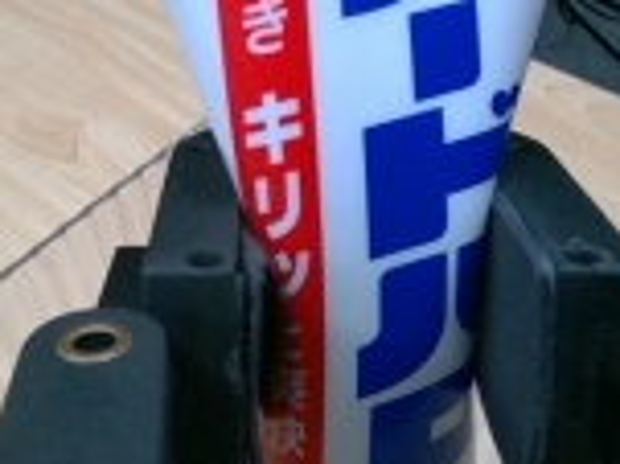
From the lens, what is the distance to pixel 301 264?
8.3 centimetres

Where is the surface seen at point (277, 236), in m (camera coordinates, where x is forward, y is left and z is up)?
(0.082, 0.003, 0.000)

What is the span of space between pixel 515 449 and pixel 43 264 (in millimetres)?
102

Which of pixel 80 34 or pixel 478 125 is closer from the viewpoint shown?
pixel 478 125

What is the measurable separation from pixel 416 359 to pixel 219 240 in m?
0.03

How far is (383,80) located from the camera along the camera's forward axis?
0.08 metres

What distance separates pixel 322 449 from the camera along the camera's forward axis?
9.2 cm

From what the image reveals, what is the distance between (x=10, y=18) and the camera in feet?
1.43

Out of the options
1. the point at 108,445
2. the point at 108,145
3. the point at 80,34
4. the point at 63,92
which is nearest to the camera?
the point at 108,445

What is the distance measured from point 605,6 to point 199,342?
5.805ft

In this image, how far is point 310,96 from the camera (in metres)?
0.08

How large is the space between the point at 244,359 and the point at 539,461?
2.7 centimetres

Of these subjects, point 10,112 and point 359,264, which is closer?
point 359,264

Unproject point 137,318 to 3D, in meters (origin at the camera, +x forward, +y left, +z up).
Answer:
(0.071, 0.014, -0.007)

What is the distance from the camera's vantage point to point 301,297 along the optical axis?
0.278 feet

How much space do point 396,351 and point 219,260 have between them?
2.3cm

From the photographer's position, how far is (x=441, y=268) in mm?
87

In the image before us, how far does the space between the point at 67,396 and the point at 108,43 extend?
0.38 metres

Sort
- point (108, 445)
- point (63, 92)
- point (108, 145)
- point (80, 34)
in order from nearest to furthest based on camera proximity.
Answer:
point (108, 445)
point (108, 145)
point (63, 92)
point (80, 34)

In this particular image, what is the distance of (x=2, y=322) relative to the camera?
0.523 feet

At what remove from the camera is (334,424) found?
91 mm

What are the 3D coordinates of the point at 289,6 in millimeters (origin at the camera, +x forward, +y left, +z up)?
(73, 2, 19)
